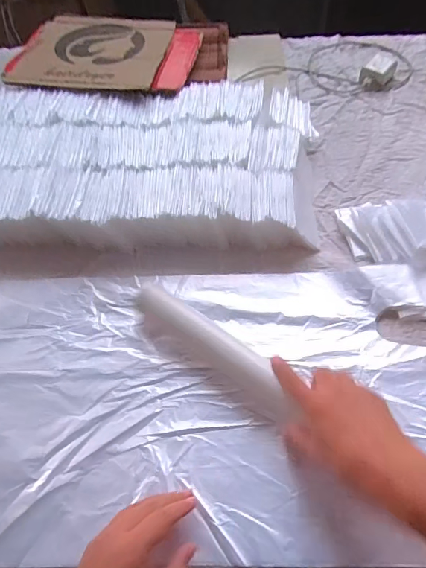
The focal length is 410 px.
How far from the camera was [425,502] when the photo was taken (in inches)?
10.97

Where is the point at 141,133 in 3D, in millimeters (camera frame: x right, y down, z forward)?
(-101, -213, 600)

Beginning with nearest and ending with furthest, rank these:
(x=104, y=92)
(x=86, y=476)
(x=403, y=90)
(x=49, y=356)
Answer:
1. (x=86, y=476)
2. (x=49, y=356)
3. (x=104, y=92)
4. (x=403, y=90)

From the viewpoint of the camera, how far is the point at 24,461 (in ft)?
1.33

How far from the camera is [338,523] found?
358mm

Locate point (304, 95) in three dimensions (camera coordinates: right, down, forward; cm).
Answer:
(15.9, -32.4, 72.4)

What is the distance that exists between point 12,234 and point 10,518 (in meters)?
0.33

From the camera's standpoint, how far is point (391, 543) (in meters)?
0.35

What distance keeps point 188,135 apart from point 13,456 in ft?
1.47

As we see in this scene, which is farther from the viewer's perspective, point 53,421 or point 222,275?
point 222,275

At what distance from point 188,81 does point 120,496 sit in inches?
23.41

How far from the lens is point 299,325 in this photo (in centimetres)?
47.8

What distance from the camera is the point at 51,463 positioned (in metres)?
0.41

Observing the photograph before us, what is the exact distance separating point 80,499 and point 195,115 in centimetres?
51.1

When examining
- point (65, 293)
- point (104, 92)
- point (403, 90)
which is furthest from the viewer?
point (403, 90)

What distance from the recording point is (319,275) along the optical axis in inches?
20.06

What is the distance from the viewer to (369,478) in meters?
0.30

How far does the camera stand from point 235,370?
0.43 m

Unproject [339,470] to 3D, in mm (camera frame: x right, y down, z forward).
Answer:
(100, 148, 322)

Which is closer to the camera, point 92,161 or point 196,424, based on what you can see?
point 196,424

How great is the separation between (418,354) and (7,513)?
17.37 inches

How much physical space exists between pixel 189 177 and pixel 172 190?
0.03 meters

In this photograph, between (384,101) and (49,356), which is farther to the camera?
(384,101)
